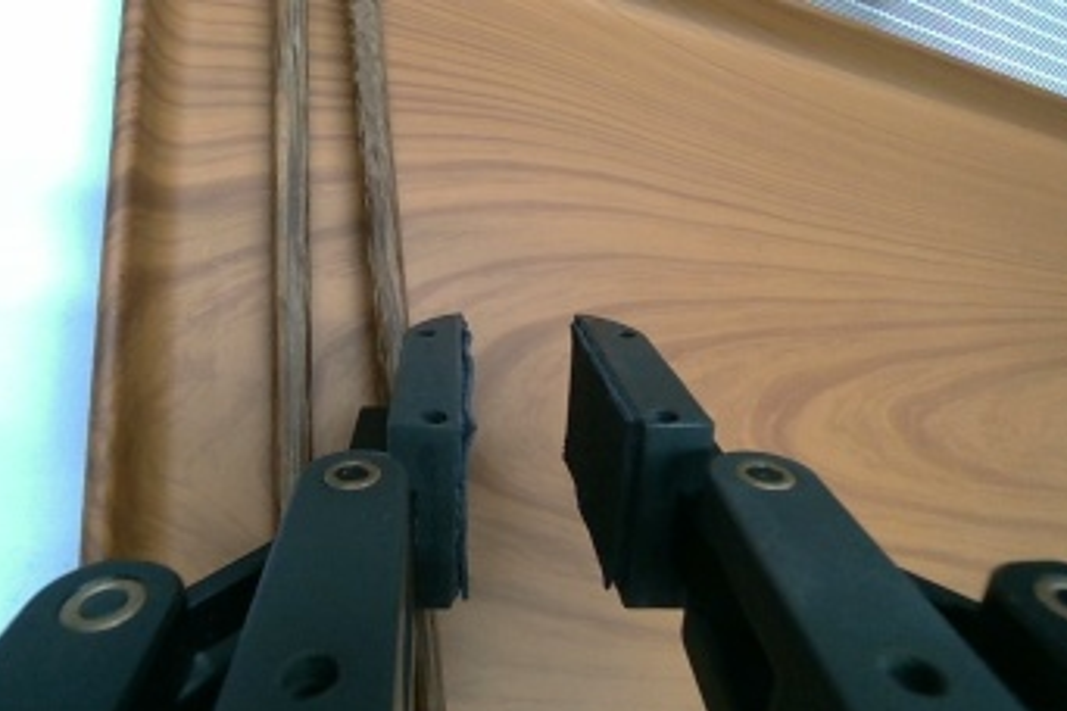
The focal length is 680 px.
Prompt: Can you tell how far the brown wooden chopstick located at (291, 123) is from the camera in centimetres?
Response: 12.2

